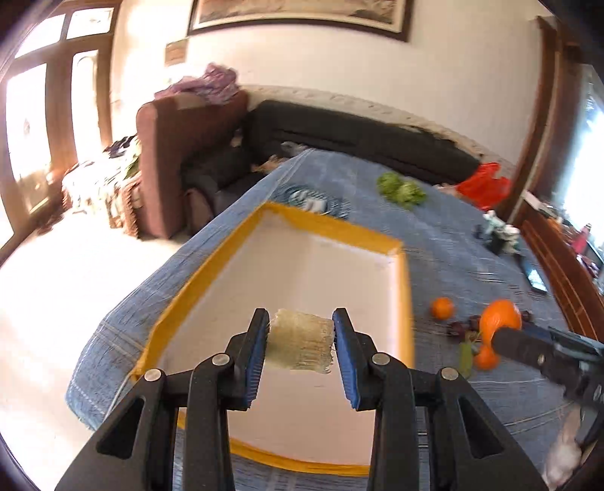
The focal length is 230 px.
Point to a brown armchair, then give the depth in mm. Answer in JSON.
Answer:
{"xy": [170, 158], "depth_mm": 1075}

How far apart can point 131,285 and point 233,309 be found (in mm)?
1226

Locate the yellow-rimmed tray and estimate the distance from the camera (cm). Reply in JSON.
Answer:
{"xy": [406, 286], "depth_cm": 26.3}

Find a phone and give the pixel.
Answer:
(536, 278)

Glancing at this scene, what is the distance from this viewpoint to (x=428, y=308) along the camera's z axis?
11.68 inches

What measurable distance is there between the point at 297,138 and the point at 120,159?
159.0 cm

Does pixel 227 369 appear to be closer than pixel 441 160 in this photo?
Yes

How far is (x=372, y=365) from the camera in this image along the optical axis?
7.5cm

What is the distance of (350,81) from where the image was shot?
4.372ft

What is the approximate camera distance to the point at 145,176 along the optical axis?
1.078 meters

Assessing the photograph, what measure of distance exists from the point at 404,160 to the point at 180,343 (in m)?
1.609

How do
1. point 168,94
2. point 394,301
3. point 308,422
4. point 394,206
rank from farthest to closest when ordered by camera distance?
point 168,94 → point 394,206 → point 394,301 → point 308,422

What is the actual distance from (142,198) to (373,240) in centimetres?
143.6

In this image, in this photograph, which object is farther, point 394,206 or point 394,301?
point 394,206

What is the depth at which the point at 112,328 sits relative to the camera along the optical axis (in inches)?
7.26

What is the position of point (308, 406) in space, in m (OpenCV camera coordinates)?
(0.007, 0.137, 0.177)

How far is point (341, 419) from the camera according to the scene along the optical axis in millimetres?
170

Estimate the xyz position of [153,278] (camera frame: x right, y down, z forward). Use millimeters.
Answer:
(-190, 31, 254)

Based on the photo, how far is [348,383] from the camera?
76mm

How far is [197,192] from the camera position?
1.260 metres
